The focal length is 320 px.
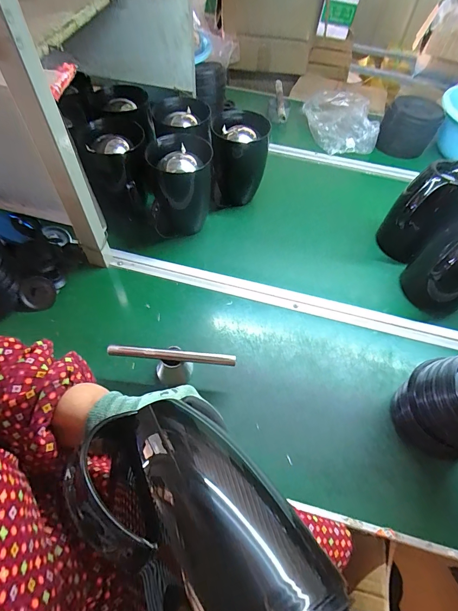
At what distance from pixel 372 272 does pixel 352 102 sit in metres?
0.687

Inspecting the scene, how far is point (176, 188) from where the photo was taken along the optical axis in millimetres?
647

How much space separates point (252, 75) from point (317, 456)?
162.1 cm

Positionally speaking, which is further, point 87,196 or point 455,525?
point 87,196

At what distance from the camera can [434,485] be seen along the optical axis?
19.20 inches

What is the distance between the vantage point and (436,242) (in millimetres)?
615

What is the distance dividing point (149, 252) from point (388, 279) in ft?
1.760

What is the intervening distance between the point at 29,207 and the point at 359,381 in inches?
28.35

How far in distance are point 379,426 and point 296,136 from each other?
953mm

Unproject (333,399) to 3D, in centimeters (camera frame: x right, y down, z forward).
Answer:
(17.8, 16.0, 55.2)

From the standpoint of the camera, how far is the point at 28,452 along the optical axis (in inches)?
11.96

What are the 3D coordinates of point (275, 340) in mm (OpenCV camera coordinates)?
(87, 65, 606)

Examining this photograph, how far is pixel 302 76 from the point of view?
153.8cm

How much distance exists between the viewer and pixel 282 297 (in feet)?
2.165

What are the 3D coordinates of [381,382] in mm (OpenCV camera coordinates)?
(272, 137, 573)

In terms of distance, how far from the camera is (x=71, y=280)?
64.8cm

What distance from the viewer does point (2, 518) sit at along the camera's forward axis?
22.5 cm

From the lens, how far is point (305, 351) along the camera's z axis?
0.597m

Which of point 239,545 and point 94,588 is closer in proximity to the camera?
point 239,545

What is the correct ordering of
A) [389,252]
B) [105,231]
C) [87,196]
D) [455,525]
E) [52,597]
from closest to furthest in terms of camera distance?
[52,597], [455,525], [87,196], [105,231], [389,252]

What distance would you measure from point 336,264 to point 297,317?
0.171 metres

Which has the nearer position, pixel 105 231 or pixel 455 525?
pixel 455 525

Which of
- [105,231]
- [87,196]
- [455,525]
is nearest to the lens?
[455,525]
